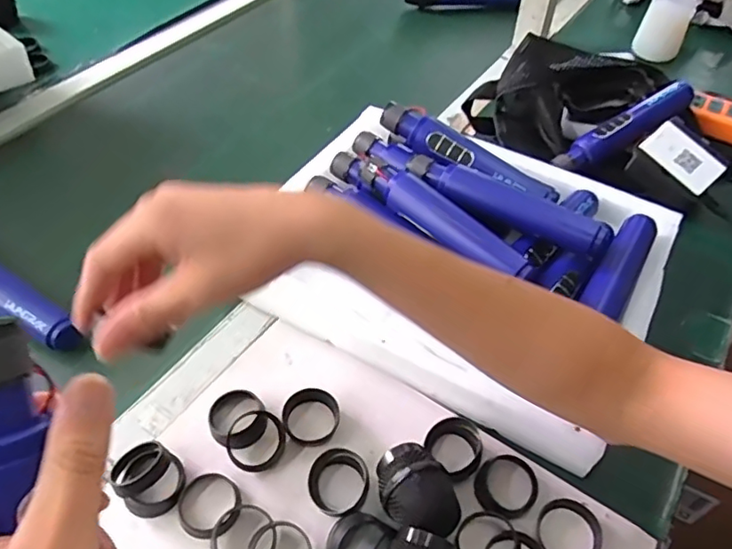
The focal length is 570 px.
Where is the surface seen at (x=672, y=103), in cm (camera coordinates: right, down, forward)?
(35.6, -19.8, 66.3)

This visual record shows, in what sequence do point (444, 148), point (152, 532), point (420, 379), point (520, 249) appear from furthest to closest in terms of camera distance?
point (444, 148) > point (520, 249) > point (420, 379) > point (152, 532)

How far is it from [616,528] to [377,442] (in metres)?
0.182

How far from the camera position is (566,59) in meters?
0.696

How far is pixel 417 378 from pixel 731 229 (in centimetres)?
39.1

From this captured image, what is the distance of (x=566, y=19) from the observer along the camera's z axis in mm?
919

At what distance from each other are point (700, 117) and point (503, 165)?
0.325 m

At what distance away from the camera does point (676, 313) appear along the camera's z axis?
0.543m

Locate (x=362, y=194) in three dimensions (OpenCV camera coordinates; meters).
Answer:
(-0.003, -0.078, 0.559)

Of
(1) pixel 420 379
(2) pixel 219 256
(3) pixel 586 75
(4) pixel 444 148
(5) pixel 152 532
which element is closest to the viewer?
(2) pixel 219 256

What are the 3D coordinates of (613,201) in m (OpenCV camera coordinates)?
(0.248, -0.074, 0.574)

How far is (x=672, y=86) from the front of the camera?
0.660 meters

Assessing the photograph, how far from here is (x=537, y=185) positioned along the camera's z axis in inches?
22.20

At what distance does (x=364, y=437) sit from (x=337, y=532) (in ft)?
0.264

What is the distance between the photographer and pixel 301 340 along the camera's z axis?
19.98 inches

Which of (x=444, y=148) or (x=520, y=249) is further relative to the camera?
(x=444, y=148)

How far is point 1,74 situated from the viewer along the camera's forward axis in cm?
66.6

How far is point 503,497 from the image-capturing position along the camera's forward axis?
411 mm

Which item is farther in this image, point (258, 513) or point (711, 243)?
point (711, 243)

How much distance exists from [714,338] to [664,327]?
0.044 metres

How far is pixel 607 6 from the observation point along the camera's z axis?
0.968 m

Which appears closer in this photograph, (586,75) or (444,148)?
(444,148)

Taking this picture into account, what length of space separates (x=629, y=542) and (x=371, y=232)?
0.297 metres
